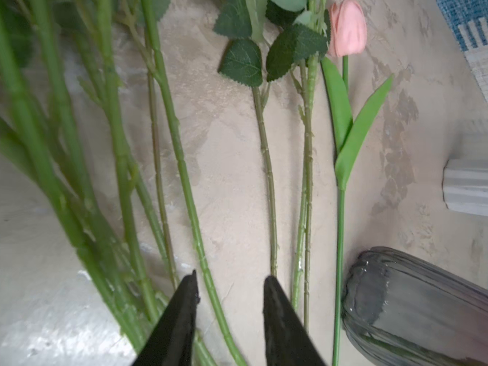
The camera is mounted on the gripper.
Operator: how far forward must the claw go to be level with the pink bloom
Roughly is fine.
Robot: 164 mm
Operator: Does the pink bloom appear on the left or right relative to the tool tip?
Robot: right
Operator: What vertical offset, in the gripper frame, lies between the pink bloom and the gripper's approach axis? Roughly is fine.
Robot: 79 mm up
